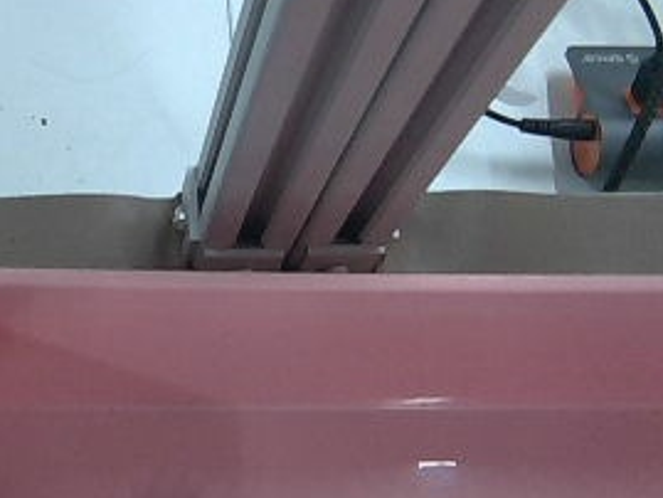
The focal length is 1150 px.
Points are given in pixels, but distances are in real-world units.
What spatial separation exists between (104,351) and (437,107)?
0.111m

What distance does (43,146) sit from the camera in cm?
50.7

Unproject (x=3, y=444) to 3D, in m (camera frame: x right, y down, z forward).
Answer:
(-0.102, 0.062, 0.350)

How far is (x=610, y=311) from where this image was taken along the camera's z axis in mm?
317

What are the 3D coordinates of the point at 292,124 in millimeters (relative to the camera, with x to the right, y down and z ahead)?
(-10, -32, 294)

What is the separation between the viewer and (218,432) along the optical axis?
1.206 ft

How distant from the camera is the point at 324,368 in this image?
34.4cm

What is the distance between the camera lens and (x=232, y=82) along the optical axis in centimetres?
30.4

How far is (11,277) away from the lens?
0.269 m

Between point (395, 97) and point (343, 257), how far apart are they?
0.104 meters

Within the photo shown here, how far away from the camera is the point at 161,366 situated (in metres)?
0.332

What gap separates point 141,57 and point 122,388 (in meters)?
0.232

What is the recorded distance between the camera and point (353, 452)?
37.6 cm

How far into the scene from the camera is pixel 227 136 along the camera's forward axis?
0.304 meters

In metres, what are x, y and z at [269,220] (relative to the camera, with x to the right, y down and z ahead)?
(-0.019, -0.009, 0.351)
